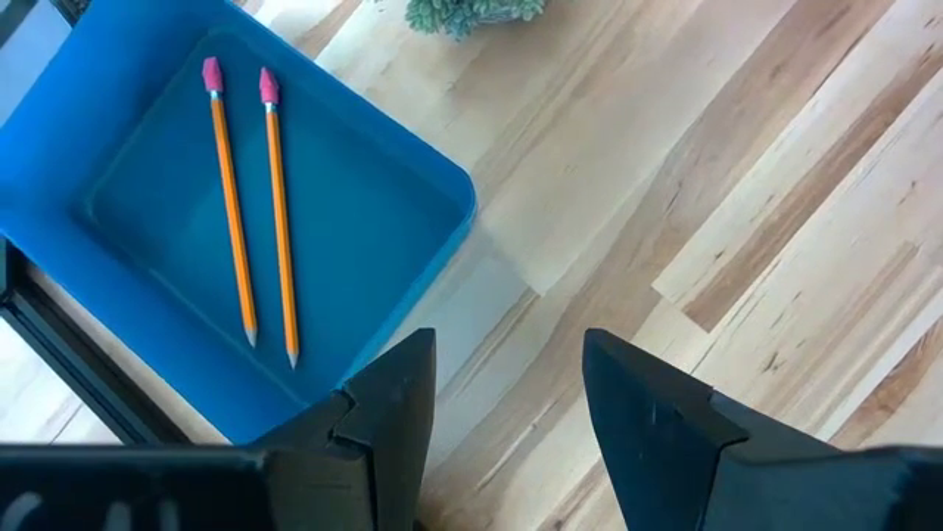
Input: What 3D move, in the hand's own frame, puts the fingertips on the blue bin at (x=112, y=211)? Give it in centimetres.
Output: 27.2 to the left, 2.2 down, 23.8 forward
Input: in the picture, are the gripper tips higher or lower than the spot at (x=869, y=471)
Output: higher
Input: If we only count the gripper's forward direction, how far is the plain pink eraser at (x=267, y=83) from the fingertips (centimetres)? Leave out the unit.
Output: 24.9
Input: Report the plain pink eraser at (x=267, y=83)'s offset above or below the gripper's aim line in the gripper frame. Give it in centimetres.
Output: 6.4 up
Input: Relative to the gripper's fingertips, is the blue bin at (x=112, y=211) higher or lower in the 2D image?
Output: higher
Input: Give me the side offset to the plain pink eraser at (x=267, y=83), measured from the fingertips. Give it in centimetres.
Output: 15.2 to the left
